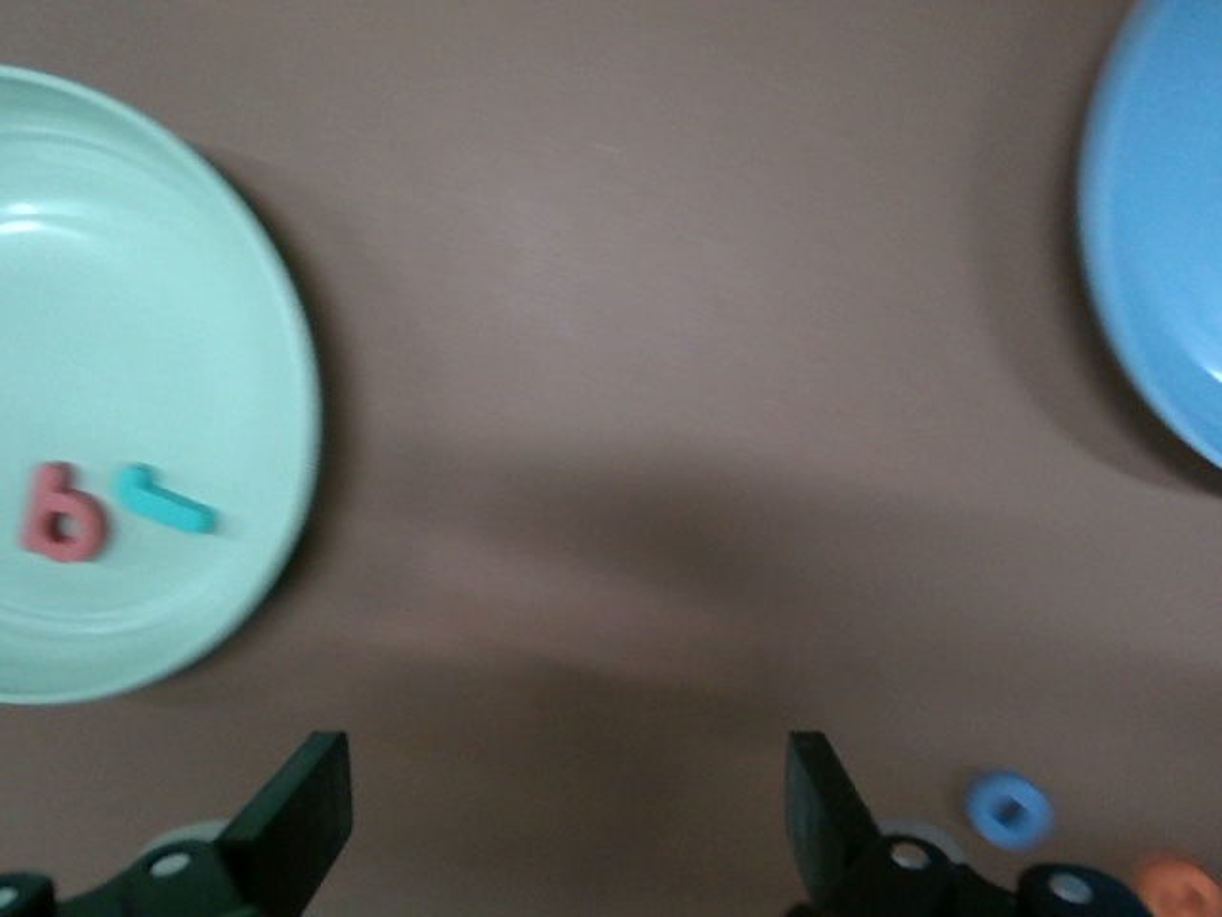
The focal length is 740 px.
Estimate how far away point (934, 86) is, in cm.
23.5
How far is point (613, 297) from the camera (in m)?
0.246
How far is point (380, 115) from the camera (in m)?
0.241
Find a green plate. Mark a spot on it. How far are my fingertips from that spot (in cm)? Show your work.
Where the fingertips would meet: at (570, 746), depth ≈ 16.4 cm
Green plate: at (159, 373), depth ≈ 24.5 cm
Ahead = object depth - fingertip depth = 24.5 - 16.4 = 8.1 cm
Right of the fingertips ≈ -14.2 cm
Down from the fingertips ≈ -9.3 cm
Straight-line distance = √(ahead² + right² + down²) = √(8.1² + (-14.2)² + (-9.3)²) = 18.8 cm
